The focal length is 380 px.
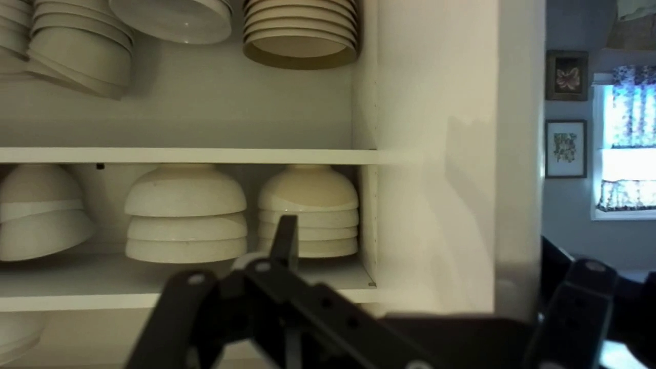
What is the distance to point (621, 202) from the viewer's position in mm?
2884

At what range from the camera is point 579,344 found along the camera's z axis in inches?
3.01

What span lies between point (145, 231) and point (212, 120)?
30.5 cm

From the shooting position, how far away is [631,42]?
277.7 cm

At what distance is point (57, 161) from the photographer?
19.28 inches

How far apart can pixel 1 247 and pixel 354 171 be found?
584 mm

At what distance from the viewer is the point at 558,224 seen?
9.449 ft

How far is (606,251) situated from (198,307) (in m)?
3.595

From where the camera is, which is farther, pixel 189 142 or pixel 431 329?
pixel 189 142

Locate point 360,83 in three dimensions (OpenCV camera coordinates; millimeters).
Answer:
(54, -179, 657)

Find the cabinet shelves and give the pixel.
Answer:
(184,156)

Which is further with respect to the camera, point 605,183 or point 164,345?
point 605,183

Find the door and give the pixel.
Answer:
(435, 154)

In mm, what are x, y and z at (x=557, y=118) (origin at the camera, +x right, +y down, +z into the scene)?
(1734, -512, 2857)

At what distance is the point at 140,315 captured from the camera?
751mm

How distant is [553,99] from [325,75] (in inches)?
107.32

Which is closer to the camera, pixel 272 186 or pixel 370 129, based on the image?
pixel 370 129

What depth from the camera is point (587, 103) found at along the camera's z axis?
2866mm

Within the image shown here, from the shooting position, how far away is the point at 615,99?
286.9cm
